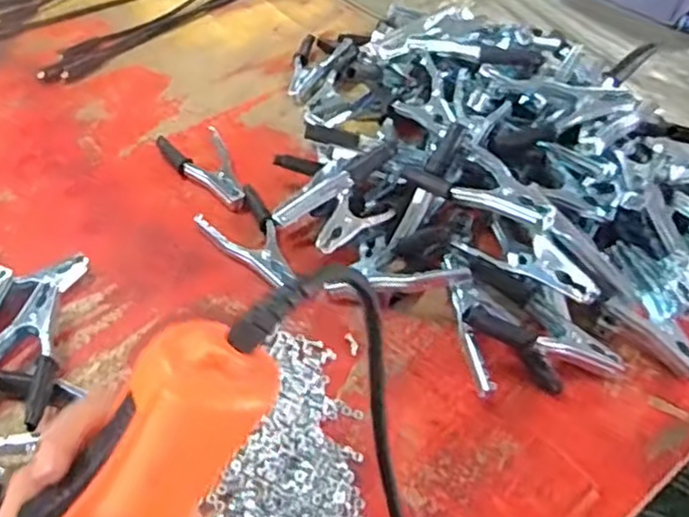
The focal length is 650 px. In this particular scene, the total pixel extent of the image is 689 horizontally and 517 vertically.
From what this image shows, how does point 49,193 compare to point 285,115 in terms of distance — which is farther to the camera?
point 285,115

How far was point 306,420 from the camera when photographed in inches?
23.07

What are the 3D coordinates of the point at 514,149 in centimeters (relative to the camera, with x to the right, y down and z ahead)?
(17.3, -12.0, 73.8)

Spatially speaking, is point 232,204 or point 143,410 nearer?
point 143,410

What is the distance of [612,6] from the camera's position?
3.870 ft

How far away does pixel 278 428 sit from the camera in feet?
1.872

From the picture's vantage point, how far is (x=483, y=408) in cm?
63.6

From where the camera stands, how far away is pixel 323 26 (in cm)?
108.6

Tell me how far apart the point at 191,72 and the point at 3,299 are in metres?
0.476

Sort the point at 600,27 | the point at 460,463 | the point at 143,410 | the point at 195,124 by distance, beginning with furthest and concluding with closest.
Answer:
the point at 600,27
the point at 195,124
the point at 460,463
the point at 143,410

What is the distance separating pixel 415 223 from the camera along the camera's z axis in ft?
2.369

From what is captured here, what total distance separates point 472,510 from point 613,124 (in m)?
0.421

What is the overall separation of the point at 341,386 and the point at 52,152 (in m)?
0.477

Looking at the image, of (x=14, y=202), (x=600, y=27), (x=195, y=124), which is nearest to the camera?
(x=14, y=202)

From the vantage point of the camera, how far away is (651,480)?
61.8 cm

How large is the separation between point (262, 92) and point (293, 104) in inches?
2.21

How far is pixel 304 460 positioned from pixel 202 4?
82.8cm

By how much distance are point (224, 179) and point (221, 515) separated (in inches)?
14.80

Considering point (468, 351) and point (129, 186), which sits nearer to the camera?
point (468, 351)

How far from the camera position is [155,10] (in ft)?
3.451

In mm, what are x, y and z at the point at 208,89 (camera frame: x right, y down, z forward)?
(-199, -247, 912)

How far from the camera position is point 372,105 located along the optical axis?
844 mm

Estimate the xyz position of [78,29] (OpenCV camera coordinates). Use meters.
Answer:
(-0.440, -0.379, 0.986)
